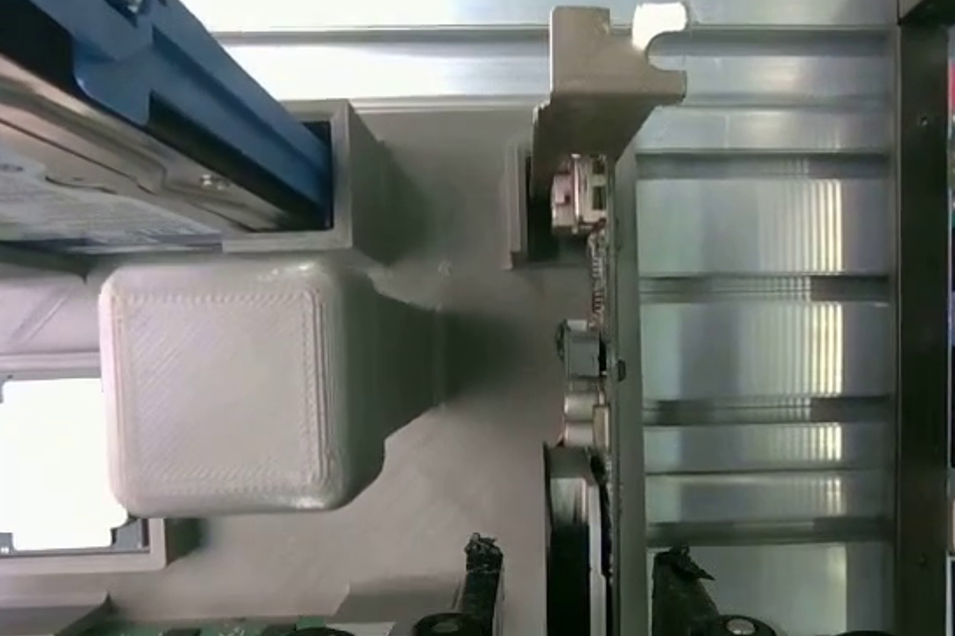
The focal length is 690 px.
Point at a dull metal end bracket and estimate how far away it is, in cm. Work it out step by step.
Location: (607, 86)
Edge pixels: (549, 98), (677, 101)
Size in pixels = sqrt((677 - 549)^2 + (101 - 98)^2) = 128 px
Real size: about 1.9 cm
Distance from the camera = focal length * real size / size in pixels = 690 * 1.9 / 128 = 10.2 cm
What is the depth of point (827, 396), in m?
0.225
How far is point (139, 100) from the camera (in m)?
0.096
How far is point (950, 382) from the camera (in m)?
0.207
